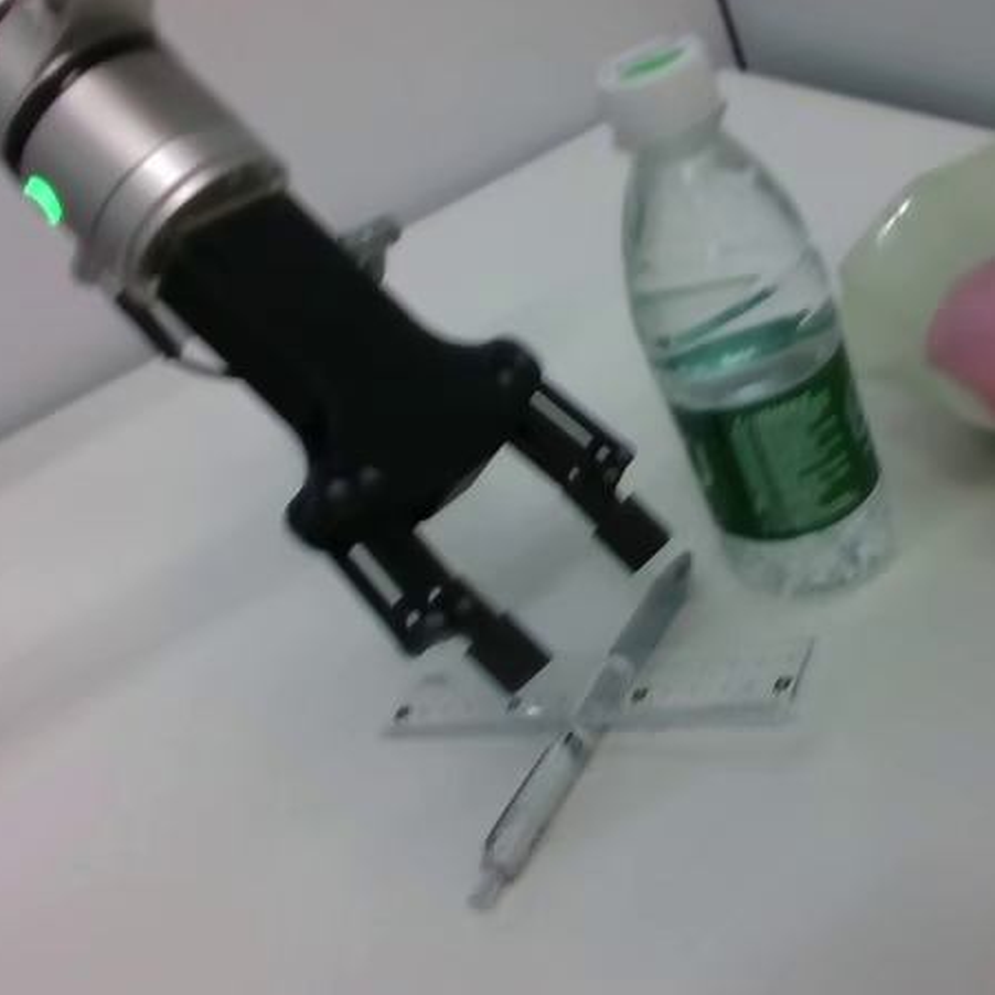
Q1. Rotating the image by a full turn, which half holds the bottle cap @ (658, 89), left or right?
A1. right

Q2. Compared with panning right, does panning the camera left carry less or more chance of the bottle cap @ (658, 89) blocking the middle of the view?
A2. less

